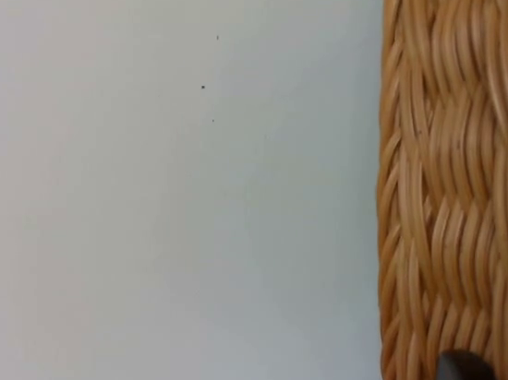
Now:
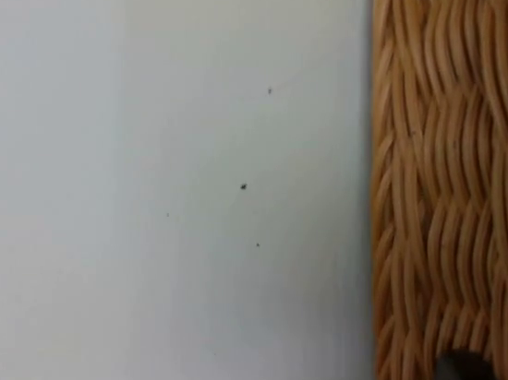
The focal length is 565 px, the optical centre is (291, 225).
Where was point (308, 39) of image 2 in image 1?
[247, 7]
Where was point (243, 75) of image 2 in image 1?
[207, 25]
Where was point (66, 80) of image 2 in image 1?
[112, 23]
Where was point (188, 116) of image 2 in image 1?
[175, 45]
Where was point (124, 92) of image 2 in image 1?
[140, 31]
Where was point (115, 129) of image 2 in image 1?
[136, 49]
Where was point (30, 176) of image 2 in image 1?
[94, 67]
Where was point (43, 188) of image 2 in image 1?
[101, 74]
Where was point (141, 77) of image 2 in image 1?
[150, 24]
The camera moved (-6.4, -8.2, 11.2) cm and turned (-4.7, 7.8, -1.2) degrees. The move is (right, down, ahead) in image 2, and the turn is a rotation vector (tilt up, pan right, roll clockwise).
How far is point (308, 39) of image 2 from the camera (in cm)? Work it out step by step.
Match in image 1: (247, 7)
Lens distortion: small
Without the rotation = (247, 7) rotated by (4.7, -7.8, 1.2) degrees = (171, -55)
Parallax in x = 171 - 308 = -137 px
Pixels from centre = 171 - 291 = -120 px
Depth = (focal length * move right - pixels from centre * move ahead) / parallax = (565 * (-6.4) - (-120) * 11.2) / (-137) = (-3616 - (-1344)) / (-137) = -2272 / (-137) = 16.6 cm
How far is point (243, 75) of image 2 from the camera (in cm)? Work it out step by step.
Match in image 1: (207, 25)
Lens distortion: small
Without the rotation = (207, 25) rotated by (4.7, -7.8, 1.2) degrees = (127, -39)
Parallax in x = 127 - 243 = -116 px
Pixels from centre = 127 - 291 = -164 px
Depth = (focal length * move right - pixels from centre * move ahead) / parallax = (565 * (-6.4) - (-164) * 11.2) / (-116) = (-3616 - (-1836.8)) / (-116) = -1779.2 / (-116) = 15.3 cm
